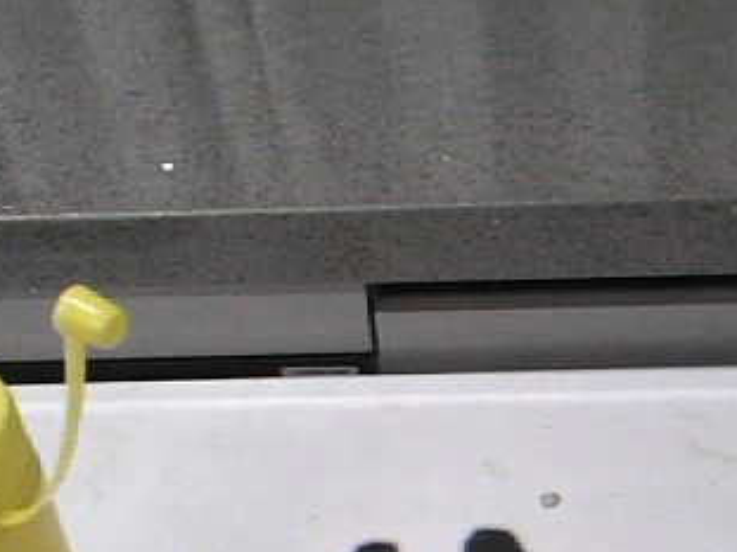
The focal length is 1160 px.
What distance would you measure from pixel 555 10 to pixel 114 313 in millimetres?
543

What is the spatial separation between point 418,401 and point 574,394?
0.074 metres

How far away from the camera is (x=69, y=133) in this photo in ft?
2.029

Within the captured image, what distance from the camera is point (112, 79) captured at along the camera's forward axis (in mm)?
682

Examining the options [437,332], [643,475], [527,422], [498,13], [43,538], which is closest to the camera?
[43,538]

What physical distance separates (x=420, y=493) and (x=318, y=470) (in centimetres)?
4.9

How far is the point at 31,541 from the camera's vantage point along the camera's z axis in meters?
0.294

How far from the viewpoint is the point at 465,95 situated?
2.022 ft

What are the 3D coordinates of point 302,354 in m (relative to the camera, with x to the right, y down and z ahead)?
(-0.033, 0.039, 0.584)

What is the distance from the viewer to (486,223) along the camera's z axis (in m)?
0.514

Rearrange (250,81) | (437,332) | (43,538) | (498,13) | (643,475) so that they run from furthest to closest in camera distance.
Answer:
(498,13)
(250,81)
(437,332)
(643,475)
(43,538)

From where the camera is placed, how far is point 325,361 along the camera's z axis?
58.4cm

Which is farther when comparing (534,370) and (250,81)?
(250,81)

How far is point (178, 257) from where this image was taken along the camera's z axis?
1.773 feet

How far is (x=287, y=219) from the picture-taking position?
52.4cm

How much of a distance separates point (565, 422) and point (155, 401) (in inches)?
7.78

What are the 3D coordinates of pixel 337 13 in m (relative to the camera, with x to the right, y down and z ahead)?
(-0.019, -0.168, 0.753)

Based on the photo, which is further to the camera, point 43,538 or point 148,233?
point 148,233

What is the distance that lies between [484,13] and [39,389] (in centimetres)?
35.1

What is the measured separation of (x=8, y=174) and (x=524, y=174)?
25.1 centimetres

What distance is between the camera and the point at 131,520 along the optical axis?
1.638 ft

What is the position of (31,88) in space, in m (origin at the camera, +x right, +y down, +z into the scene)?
(-0.191, -0.106, 0.682)

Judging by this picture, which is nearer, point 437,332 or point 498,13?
point 437,332
